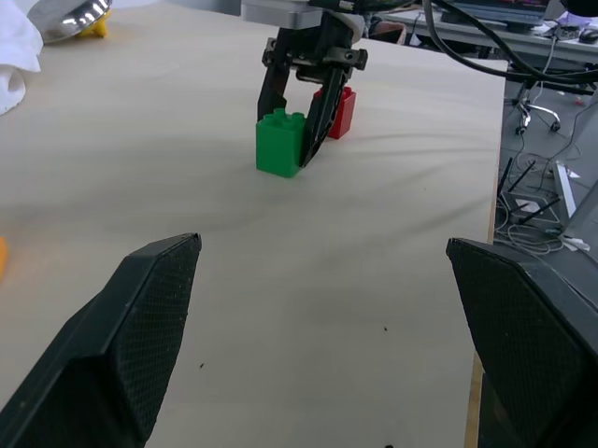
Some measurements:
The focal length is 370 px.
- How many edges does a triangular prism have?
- Nine
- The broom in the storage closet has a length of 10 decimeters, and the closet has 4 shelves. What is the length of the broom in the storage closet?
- 10 decimeters
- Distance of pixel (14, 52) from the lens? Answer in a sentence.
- Its depth is about 37.2cm.
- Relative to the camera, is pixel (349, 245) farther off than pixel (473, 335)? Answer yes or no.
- yes
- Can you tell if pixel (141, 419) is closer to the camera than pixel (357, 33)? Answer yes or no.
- yes
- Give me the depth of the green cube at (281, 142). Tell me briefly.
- Close to 26.9cm.
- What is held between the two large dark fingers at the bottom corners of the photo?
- Nothing
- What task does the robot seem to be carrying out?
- Handling toy blocks
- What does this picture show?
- A black robotic gripper is at a green toy block on a pale tabletop, with a red block behind it and two dark gripper fingers open in the foreground.
